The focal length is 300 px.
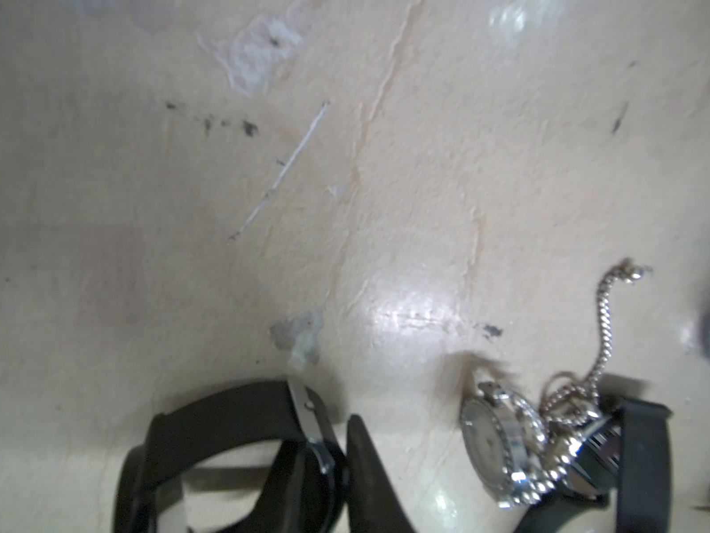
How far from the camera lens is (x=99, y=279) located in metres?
0.072

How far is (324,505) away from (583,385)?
0.099m

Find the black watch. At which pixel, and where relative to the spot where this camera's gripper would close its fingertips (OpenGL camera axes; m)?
(215, 430), offset (-0.030, 0.005, 0.015)

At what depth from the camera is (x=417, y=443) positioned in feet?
0.364

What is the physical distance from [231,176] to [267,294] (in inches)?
1.23

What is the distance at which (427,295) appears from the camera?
9.3cm

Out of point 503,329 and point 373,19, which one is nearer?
point 373,19

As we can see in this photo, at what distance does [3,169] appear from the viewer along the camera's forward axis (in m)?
0.060

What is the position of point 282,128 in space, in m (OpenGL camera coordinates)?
(-0.018, 0.032, -0.070)

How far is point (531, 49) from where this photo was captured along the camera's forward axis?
0.253 feet

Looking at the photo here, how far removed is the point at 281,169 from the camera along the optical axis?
0.240ft

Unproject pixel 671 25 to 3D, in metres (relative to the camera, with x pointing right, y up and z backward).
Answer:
(0.081, 0.058, -0.083)

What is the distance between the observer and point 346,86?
71 millimetres

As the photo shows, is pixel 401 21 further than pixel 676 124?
No

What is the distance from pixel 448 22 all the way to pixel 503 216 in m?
0.049

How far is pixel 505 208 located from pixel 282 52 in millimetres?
70

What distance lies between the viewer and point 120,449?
8.8 centimetres
